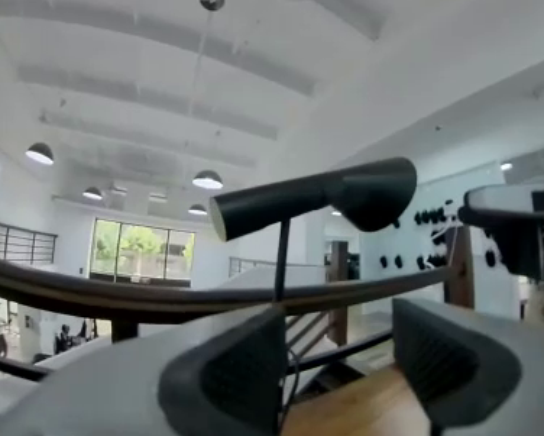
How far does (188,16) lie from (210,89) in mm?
1416

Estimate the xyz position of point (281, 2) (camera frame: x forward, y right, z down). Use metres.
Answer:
(1.997, -0.070, -2.626)

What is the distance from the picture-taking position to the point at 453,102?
4.210 feet

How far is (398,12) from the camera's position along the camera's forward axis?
67.33 inches

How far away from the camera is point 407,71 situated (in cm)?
176.3

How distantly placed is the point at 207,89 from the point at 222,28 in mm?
1300

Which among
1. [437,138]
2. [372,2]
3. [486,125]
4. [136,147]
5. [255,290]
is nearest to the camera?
[255,290]

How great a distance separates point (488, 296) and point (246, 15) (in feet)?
18.164

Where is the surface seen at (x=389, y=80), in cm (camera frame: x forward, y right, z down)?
(200.6, 131.3, -163.9)

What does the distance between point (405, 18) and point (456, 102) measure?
1.574 m

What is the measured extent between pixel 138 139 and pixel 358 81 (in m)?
5.111

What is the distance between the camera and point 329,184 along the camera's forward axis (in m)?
0.287

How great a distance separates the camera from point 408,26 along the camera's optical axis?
5.644ft

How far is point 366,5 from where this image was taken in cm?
178.7

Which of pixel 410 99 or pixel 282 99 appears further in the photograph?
pixel 282 99

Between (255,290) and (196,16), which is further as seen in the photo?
(196,16)

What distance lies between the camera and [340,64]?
2.840 metres

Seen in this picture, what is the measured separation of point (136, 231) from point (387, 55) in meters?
7.639

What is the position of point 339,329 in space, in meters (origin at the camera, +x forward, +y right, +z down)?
(2.355, 0.721, 1.327)

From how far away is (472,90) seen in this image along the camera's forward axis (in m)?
1.101

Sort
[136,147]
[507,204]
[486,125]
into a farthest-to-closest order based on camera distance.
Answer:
1. [136,147]
2. [486,125]
3. [507,204]

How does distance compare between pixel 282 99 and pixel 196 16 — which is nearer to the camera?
pixel 196 16

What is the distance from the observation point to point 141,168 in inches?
245.77
